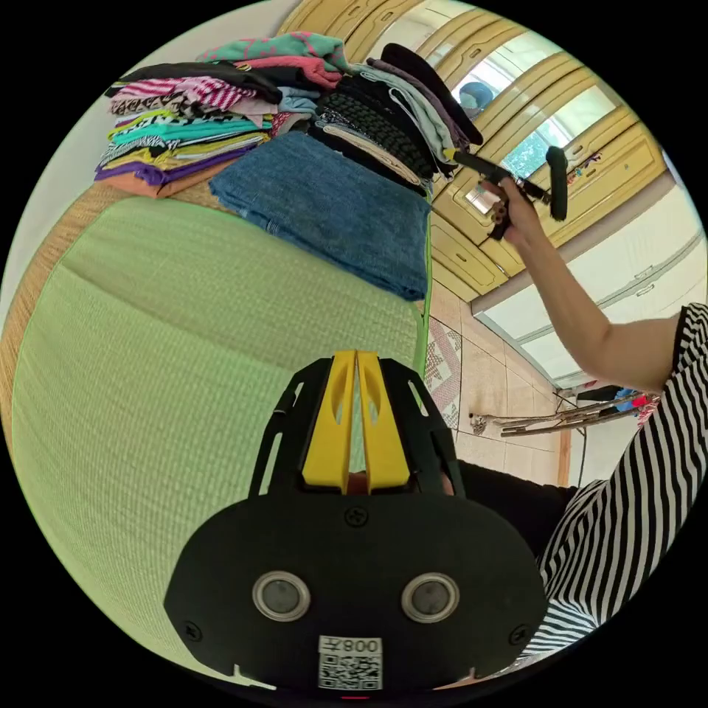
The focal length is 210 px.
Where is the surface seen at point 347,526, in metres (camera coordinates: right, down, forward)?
(-0.003, 0.044, 0.045)

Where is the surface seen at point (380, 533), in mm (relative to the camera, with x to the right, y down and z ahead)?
(6, 45, 43)

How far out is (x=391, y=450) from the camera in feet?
0.23

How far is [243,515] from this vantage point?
0.147 ft

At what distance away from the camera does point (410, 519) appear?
0.151 ft

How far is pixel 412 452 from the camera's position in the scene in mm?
71

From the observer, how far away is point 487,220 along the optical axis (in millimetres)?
949

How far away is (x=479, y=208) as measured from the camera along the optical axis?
2.972 ft

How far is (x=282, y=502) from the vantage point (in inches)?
1.96

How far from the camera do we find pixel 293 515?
47 millimetres

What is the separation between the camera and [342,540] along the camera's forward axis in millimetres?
42
